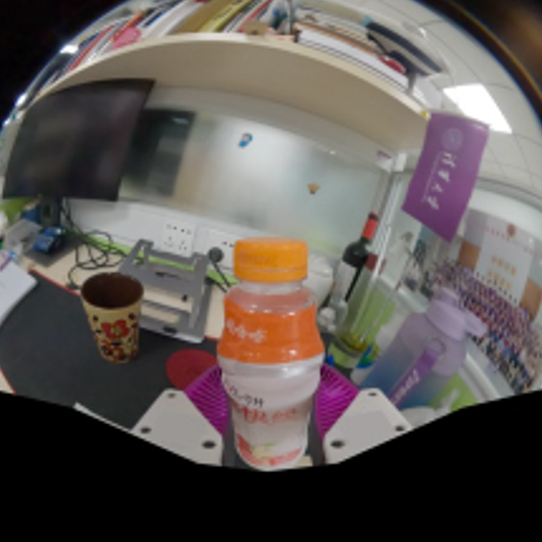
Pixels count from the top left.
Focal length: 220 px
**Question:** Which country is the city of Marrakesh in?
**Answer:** Morocco

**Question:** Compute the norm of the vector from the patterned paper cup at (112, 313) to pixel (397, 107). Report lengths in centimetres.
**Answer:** 49.7 cm

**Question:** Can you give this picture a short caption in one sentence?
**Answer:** A gripper's camera looks out over a cluttered office desk with a drink up close.

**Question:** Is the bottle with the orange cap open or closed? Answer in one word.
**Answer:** Closed

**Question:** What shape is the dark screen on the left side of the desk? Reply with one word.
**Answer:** Rectangular

